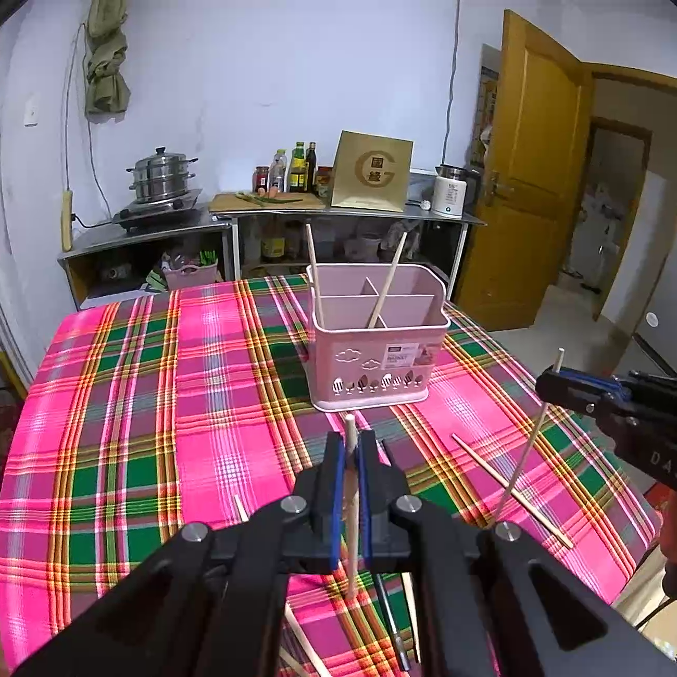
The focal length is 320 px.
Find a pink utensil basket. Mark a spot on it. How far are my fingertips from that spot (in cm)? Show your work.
Where the fingertips would meet: pixel (348, 441), depth ≈ 13.1 cm
Pink utensil basket: pixel (357, 367), depth ≈ 33.6 cm
Forward = object depth − fingertip depth = 33.6 − 13.1 = 20.5 cm
Right of the fingertips ≈ 1.0 cm
Down from the fingertips ≈ -2.4 cm
Distance = √(forward² + right² + down²) = √(20.5² + 1.0² + (-2.4)²) = 20.7 cm
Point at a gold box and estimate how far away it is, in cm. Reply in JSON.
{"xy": [372, 167], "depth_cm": 104.8}
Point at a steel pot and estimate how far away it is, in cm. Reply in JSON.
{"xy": [160, 175], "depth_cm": 92.5}
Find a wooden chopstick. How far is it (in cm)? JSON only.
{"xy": [519, 497], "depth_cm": 27.8}
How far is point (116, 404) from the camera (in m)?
0.321
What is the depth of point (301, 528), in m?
0.074
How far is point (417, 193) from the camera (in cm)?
139.0
